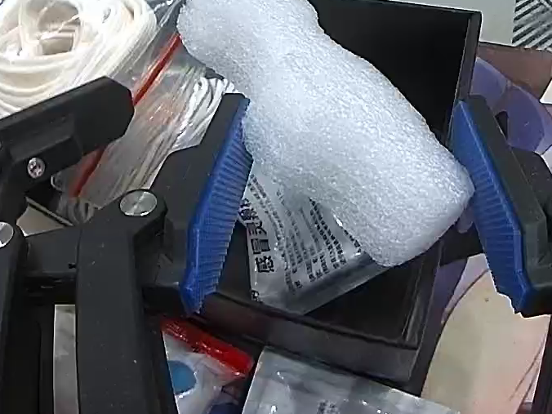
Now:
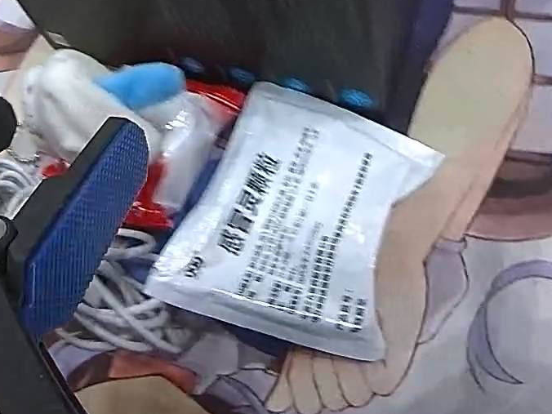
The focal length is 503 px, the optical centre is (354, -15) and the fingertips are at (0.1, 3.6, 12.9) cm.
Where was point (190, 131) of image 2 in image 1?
[198, 387]
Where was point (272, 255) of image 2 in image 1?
out of view
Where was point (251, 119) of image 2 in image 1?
[265, 391]
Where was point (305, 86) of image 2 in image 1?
[322, 356]
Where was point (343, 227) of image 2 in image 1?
out of view
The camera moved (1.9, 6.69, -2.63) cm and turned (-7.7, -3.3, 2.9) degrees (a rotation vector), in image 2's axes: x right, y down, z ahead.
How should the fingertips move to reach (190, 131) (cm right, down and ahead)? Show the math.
Match in image 1: (198, 387)
Lens distortion: too large to triangulate
Depth by eye ≈ 16.1 cm
Right of the camera ≈ -5.6 cm
Down from the camera ≈ 5.0 cm
From the fingertips = (right, down, depth) - fingertips = (-5.6, 5.0, 16.1) - (0.1, 3.6, 12.9) = (-5.7, 1.4, 3.2) cm
If I closed now, would that point be between the fingertips? no
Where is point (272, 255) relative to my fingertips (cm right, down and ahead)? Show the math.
Match in image 1: out of view, so can't triangulate
Depth by eye ≈ 12.8 cm
Right of the camera ≈ -2.4 cm
Down from the camera ≈ 7.8 cm
From the fingertips = (right, down, depth) - fingertips = (-2.4, 7.8, 12.8) - (0.1, 3.6, 12.9) = (-2.5, 4.2, -0.1) cm
If I closed now, would that point be between the fingertips? no
